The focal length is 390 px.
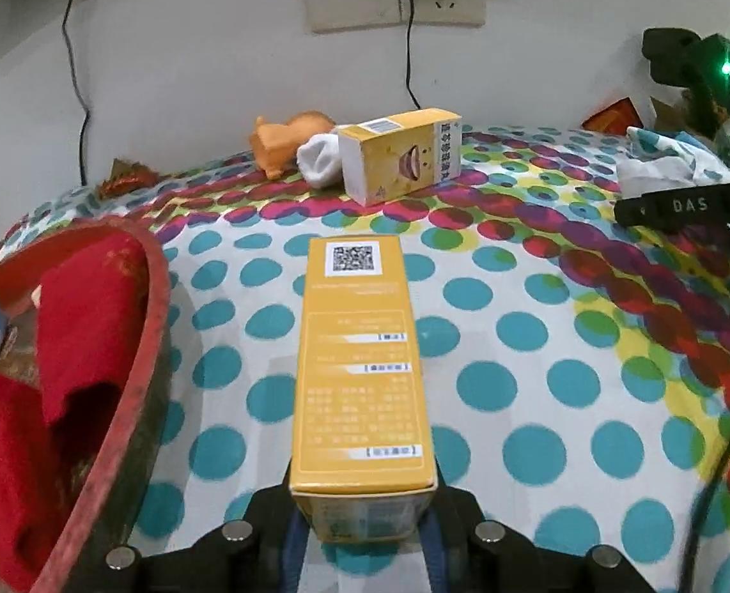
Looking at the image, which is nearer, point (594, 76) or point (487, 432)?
point (487, 432)

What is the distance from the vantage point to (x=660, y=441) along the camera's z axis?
11.6 cm

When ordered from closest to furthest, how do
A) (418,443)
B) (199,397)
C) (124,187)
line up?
(418,443), (199,397), (124,187)

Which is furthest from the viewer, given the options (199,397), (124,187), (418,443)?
(124,187)

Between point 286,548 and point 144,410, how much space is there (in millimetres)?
74

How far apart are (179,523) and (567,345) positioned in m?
0.18

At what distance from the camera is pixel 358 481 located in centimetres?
7.1

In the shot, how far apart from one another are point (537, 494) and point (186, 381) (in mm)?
154

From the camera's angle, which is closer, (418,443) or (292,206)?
(418,443)

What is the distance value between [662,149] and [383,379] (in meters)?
0.39

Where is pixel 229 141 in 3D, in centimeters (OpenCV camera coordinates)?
(-14.3, -17.0, 38.3)

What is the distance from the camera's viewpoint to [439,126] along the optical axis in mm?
254

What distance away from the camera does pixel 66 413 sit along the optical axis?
11.1 centimetres

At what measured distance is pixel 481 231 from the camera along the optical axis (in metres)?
0.23

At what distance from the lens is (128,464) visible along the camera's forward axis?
0.11m

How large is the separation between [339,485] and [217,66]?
0.40 meters

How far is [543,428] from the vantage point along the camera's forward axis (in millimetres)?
130

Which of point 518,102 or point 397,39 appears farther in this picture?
point 518,102

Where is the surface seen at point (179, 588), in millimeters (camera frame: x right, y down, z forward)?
(-36, 55, 54)

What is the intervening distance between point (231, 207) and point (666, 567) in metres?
0.34

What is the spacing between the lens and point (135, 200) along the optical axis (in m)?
0.34

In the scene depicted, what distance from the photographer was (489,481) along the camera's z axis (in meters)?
0.12

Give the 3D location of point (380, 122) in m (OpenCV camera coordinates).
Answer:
(0.011, -0.122, 0.255)
